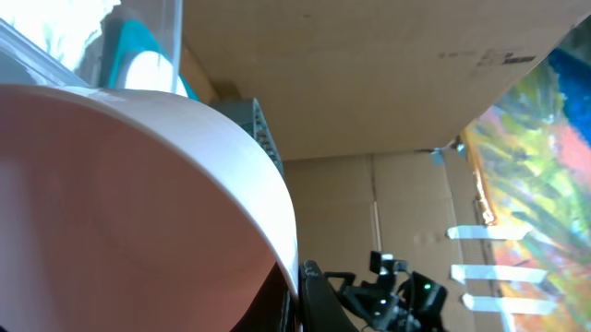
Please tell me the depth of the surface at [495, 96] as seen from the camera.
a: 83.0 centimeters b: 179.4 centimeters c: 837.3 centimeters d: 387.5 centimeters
a
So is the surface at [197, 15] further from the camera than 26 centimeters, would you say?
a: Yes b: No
a
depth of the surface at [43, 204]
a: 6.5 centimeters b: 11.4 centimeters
b
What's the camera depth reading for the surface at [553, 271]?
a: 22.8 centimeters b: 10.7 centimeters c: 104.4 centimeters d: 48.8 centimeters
c
